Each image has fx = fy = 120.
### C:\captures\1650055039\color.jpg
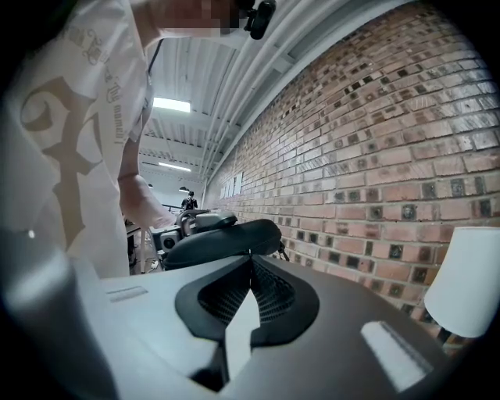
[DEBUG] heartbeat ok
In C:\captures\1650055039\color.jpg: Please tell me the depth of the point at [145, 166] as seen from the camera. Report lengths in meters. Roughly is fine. 3.8 m.
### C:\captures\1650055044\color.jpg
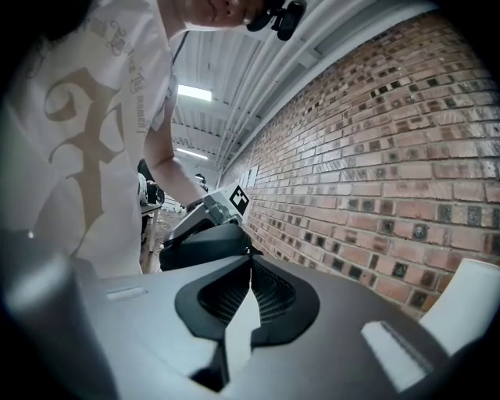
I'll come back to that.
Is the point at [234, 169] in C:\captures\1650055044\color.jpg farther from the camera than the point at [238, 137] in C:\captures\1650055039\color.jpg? Yes.
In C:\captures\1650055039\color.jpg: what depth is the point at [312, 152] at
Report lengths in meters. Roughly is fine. 0.6 m.
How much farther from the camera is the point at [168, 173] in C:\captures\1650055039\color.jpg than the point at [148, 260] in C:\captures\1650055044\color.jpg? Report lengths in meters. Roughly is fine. 2.7 m.
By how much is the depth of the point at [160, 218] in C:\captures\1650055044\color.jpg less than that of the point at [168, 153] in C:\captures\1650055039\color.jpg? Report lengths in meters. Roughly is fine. 0.6 m.
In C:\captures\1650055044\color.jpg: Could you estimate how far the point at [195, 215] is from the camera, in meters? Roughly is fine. 0.2 m.
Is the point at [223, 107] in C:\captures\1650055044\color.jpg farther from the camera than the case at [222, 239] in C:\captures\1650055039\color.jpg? Yes.
